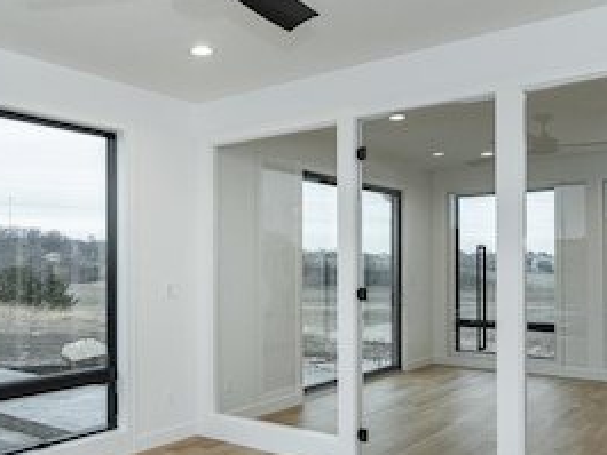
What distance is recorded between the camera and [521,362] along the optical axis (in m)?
3.90

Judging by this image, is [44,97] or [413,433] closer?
[44,97]

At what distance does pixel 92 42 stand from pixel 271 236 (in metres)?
2.06

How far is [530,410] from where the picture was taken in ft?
12.8

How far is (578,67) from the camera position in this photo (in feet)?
12.3

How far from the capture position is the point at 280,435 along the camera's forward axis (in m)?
4.75

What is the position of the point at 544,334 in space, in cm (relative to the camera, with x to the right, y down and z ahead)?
(139, 65, 399)

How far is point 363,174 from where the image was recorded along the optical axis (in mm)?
4625

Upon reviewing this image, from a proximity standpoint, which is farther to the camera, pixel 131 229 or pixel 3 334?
pixel 131 229

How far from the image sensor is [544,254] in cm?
404

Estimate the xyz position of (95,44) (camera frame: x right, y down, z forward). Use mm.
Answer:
(-1276, -1104, 3845)

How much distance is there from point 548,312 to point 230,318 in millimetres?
2402

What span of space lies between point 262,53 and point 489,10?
1.33m

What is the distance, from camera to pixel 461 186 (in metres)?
4.77

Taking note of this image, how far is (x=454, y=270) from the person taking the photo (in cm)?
505

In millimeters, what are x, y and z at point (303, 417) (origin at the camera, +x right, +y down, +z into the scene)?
(-21, 1432, 4815)

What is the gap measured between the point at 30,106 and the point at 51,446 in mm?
2264

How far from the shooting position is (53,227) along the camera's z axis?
4308 mm

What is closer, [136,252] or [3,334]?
[3,334]

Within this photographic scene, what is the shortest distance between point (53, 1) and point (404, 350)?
12.1 feet

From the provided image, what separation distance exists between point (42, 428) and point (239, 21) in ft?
9.54
